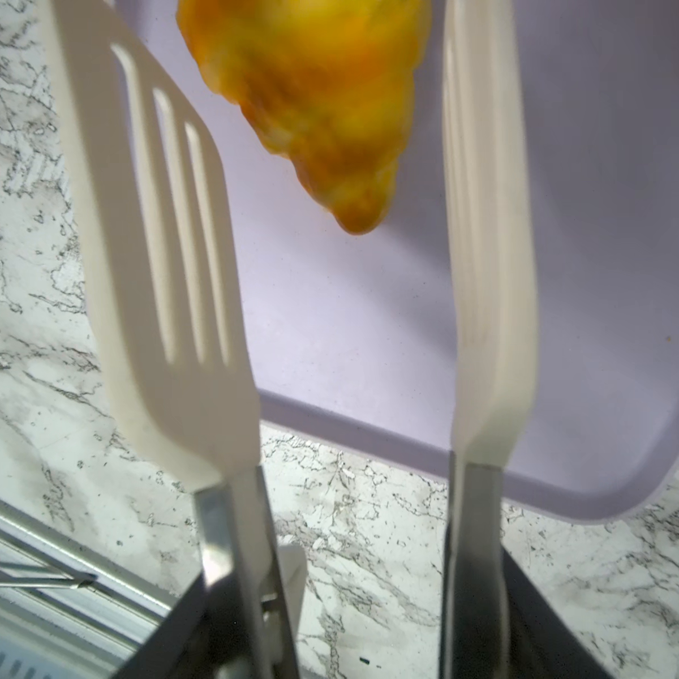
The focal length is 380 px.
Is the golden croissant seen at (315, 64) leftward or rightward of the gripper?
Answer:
left
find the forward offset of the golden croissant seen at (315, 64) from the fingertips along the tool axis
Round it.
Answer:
about 0.06 m
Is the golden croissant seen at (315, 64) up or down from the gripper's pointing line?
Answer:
up
